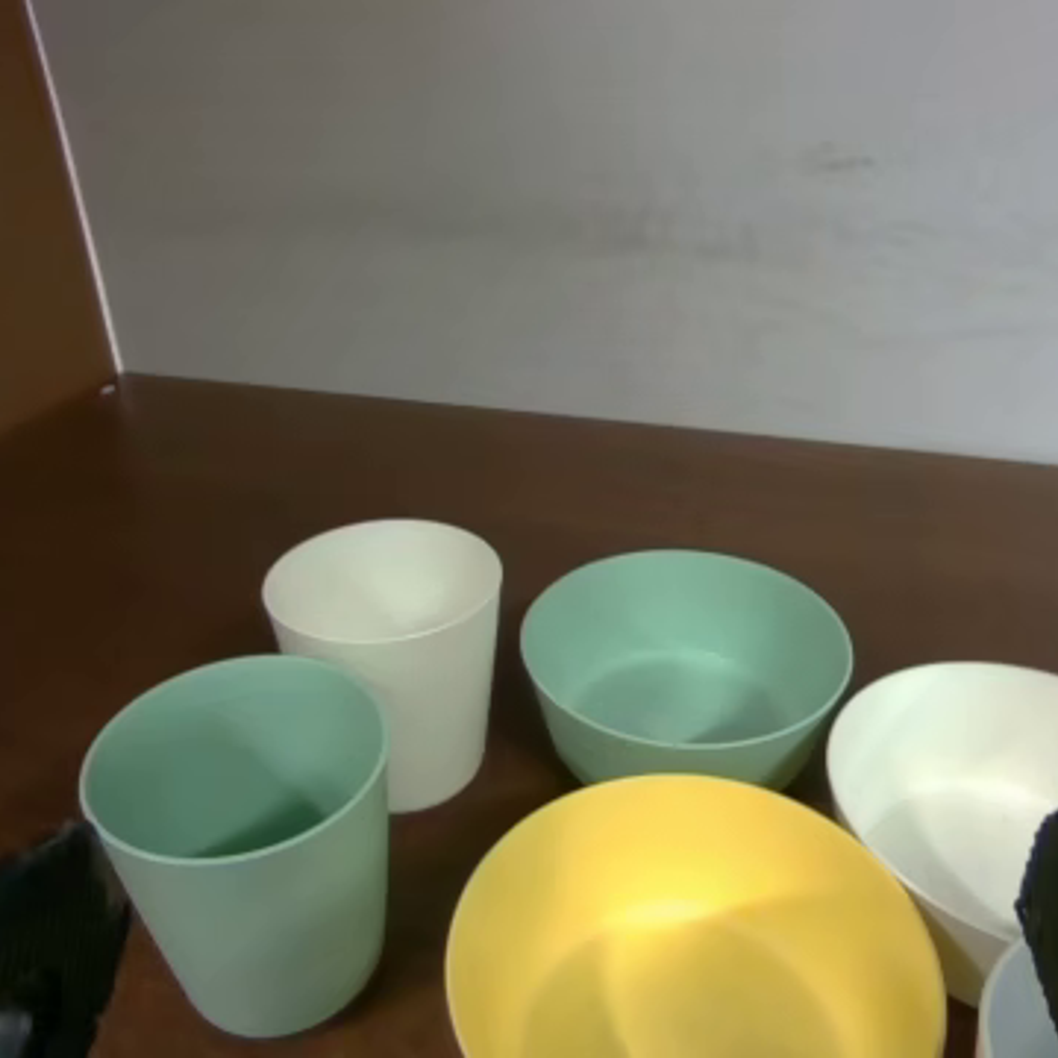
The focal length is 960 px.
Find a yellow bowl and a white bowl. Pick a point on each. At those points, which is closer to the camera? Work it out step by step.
Yellow bowl: pixel (680, 927), depth ≈ 28.7 cm
White bowl: pixel (974, 747), depth ≈ 34.1 cm
Comparison: 28.7 < 34.1
Closer: yellow bowl
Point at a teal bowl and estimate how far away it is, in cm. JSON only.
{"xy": [686, 650], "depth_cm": 40.9}
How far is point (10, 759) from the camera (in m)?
0.361
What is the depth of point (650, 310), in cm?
60.8
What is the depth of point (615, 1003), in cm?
26.8
